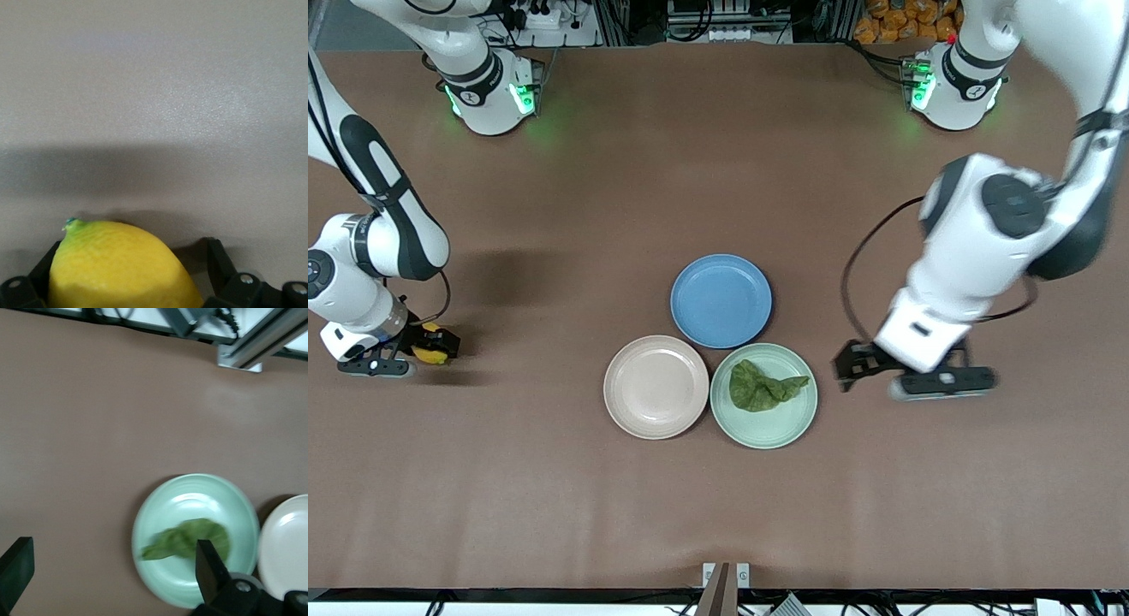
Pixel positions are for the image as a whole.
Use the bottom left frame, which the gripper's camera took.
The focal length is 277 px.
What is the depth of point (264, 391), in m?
0.501
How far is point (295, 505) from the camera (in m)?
0.471
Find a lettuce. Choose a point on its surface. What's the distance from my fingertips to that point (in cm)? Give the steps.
Where the fingertips would meet: pixel (115, 552), depth ≈ 16.4 cm
Lettuce: pixel (187, 538), depth ≈ 42.0 cm
Forward = object depth - fingertip depth = 42.0 - 16.4 = 25.6 cm
Right of the fingertips ≈ 9.4 cm
Down from the fingertips ≈ 7.5 cm
Distance = √(forward² + right² + down²) = √(25.6² + 9.4² + 7.5²) = 28.3 cm
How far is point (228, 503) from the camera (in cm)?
44.7
